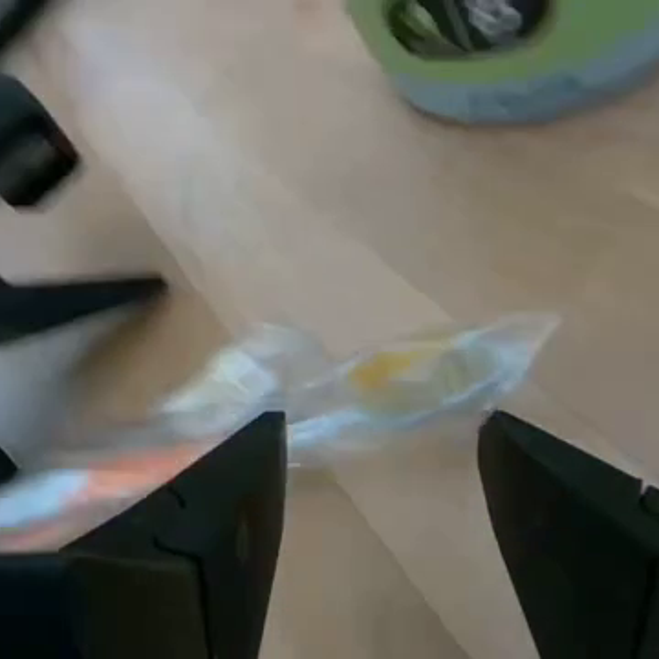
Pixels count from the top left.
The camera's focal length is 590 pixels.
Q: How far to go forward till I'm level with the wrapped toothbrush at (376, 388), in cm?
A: Around 3.6 centimeters to go.
